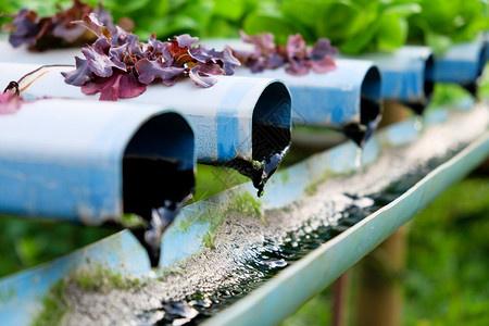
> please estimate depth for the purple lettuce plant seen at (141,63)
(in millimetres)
786 mm
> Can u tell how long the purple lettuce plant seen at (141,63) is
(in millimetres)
140 mm
